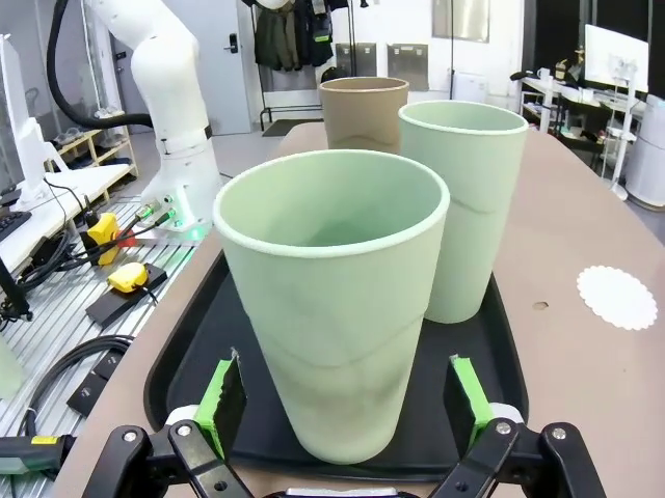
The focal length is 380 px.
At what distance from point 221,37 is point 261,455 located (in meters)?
4.007

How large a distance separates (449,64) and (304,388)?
13.369ft

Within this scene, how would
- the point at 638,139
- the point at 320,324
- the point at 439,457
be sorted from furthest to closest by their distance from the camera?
the point at 638,139 → the point at 439,457 → the point at 320,324

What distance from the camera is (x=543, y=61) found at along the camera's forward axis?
325.3 centimetres

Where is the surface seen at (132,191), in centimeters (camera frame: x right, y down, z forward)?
(-168.0, -59.0, 277.4)

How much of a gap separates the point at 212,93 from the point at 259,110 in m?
0.562

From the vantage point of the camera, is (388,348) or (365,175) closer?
(388,348)

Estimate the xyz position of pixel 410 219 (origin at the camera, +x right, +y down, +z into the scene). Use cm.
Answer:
(3.3, -1.8, 15.8)

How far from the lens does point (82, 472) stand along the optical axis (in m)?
0.186

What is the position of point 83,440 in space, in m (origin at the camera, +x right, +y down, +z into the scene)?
(-0.182, 0.129, 0.207)

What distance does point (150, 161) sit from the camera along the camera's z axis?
3382mm

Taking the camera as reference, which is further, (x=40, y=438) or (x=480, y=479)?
(x=40, y=438)

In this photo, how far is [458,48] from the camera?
10.814 feet

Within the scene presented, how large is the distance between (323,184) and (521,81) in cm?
347.9

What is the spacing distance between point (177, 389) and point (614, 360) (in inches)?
13.52

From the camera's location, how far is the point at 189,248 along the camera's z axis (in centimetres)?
67.7

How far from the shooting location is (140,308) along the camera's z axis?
54.0cm

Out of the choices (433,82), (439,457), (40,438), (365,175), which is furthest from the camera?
(433,82)

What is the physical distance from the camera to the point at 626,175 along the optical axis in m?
2.360

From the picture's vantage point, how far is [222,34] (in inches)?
125.95

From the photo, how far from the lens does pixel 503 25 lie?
306.7 cm

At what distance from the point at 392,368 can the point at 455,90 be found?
12.794ft
